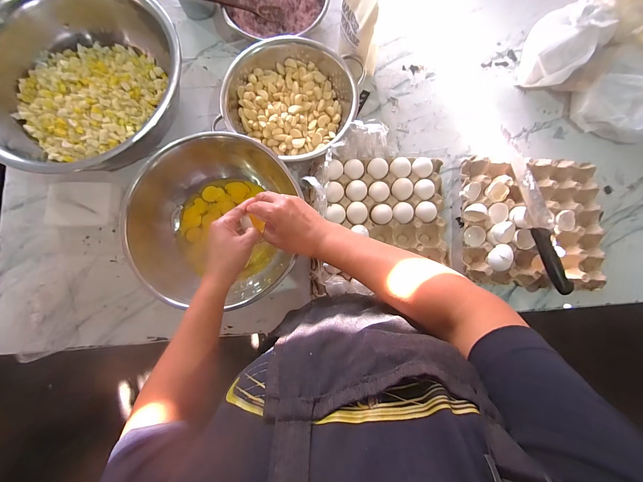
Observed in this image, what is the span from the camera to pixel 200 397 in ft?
1.186

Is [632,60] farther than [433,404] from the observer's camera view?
Yes

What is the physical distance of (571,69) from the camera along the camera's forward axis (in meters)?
0.605

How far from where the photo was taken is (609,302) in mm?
597

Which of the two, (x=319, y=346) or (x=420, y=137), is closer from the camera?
(x=319, y=346)

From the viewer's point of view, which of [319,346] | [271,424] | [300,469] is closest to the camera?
[300,469]

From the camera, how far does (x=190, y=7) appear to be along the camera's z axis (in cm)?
68.3

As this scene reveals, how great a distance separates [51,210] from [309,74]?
62.6 centimetres

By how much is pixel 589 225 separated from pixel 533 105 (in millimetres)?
298

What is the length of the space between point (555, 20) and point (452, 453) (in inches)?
34.51

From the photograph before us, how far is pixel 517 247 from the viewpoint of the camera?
581 millimetres

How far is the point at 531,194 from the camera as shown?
1.897ft

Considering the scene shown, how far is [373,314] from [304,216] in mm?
159

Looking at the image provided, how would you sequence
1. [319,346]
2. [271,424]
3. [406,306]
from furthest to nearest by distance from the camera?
[406,306] > [319,346] > [271,424]

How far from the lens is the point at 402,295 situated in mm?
335

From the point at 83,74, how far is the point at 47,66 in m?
0.069

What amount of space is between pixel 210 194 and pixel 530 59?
78.1 cm

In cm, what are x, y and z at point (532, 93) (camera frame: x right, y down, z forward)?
(48.8, -34.1, 66.0)

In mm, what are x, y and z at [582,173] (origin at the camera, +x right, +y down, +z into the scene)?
(558, -145, 610)

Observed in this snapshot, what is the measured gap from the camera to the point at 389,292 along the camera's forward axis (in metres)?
0.345

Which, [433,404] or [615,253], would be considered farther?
[615,253]

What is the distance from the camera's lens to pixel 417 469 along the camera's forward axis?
18.0 centimetres

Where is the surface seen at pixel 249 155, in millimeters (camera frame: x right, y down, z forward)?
(-138, -162, 542)
